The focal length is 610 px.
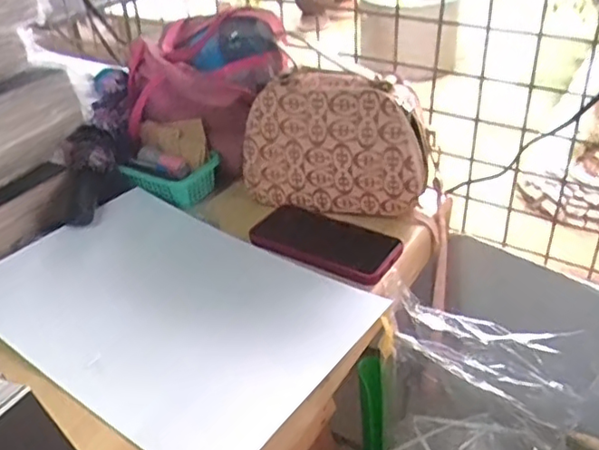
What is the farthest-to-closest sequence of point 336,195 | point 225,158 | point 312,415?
1. point 225,158
2. point 336,195
3. point 312,415

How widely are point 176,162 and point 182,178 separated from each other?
0.082ft

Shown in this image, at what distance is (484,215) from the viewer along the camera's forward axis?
83.2 centimetres

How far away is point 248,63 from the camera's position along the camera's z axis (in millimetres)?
803

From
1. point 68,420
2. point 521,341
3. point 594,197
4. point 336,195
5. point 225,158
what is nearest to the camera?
point 68,420

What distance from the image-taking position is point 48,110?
2.246ft

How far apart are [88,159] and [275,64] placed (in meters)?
0.267

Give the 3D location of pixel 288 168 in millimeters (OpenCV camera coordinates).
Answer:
(-13, -69, 745)

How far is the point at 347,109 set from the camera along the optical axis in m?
0.681

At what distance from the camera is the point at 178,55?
809mm

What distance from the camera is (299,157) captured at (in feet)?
2.400

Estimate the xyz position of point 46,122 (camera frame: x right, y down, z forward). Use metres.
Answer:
(-0.286, -0.117, 0.692)

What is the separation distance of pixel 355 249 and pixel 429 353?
0.151 m

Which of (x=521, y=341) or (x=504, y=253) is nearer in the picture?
(x=521, y=341)

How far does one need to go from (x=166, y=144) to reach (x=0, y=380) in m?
0.526

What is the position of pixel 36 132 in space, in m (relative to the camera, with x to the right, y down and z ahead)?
(-0.295, -0.103, 0.685)

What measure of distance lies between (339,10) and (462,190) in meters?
0.284

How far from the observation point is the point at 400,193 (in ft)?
2.327

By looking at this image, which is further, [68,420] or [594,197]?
[594,197]

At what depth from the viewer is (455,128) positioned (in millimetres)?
784

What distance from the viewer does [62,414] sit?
1.691ft

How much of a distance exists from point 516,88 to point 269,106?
0.288 metres

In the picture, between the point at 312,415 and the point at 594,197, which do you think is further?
the point at 594,197
